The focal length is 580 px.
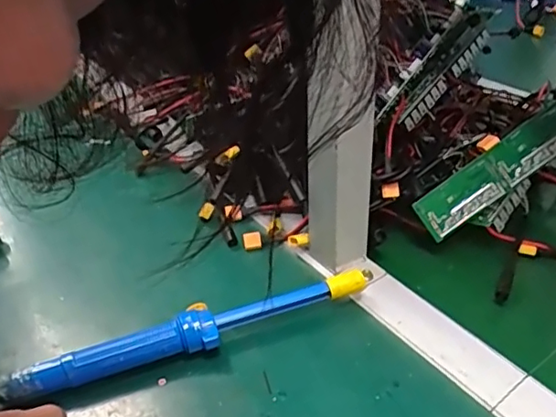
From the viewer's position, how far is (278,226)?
61.0 centimetres

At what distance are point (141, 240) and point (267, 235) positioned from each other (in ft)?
0.432

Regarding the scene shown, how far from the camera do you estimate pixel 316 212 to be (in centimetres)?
55.6

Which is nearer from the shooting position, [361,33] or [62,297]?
[361,33]

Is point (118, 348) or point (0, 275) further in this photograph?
point (0, 275)

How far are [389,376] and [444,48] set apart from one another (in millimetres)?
373

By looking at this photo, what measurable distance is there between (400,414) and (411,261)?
0.195m

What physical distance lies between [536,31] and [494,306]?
831mm

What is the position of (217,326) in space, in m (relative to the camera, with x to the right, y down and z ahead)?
(-0.050, 0.098, 0.481)

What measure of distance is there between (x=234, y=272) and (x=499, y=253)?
0.262m

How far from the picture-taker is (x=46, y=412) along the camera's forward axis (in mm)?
391

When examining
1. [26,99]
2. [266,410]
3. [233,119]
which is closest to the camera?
[26,99]

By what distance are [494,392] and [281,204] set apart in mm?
293

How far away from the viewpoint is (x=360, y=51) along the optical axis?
1.470 ft

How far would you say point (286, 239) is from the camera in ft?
1.959

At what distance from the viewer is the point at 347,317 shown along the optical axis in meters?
0.514

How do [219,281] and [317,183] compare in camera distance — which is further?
[219,281]

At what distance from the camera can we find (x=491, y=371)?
1.487 feet

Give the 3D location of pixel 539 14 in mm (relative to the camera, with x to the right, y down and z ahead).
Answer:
(527, -393, 1202)

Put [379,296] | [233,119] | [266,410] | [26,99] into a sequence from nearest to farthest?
[26,99], [266,410], [379,296], [233,119]

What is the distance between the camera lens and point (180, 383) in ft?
1.512

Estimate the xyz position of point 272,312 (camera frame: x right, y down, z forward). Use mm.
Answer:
(-4, 89, 498)

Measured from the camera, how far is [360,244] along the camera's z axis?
1.822 ft
